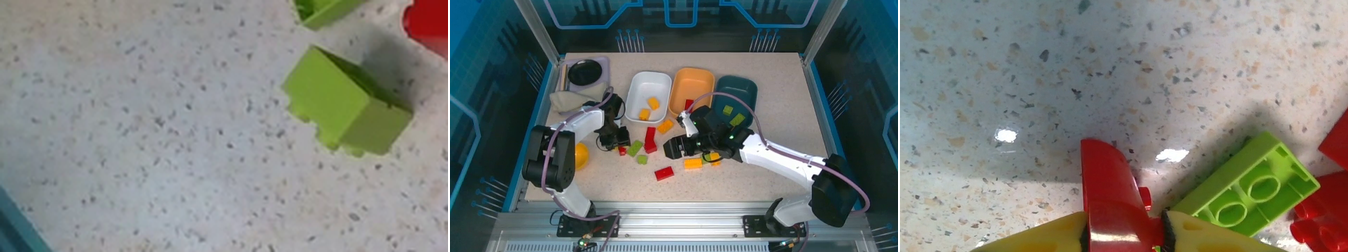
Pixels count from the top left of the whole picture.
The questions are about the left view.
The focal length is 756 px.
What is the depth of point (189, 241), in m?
0.315
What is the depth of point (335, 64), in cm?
24.9
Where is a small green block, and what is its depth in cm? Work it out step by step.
Pixel: (341, 99)
Edges: (293, 71), (391, 143)
Span in pixels = sqrt((391 - 293)^2 + (143 - 71)^2) = 122 px
Real span: about 4.2 cm
Depth = focal length * real span / span in pixels = 756 * 4.2 / 122 = 26.0 cm
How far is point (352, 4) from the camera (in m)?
0.280
